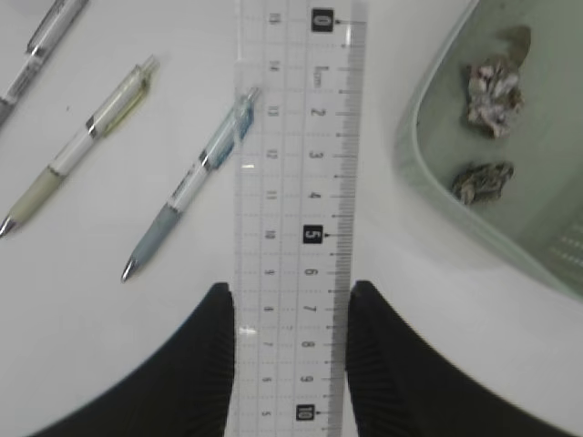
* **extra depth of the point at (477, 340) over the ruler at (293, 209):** 17.7 centimetres
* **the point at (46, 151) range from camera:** 29.6 centimetres
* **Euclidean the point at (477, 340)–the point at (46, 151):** 30.8 centimetres
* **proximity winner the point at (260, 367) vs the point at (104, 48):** the point at (260, 367)
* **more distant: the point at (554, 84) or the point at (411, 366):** the point at (554, 84)
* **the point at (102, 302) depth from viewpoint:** 29.3 centimetres
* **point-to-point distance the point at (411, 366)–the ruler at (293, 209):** 5.1 centimetres
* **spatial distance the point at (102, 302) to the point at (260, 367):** 20.4 centimetres
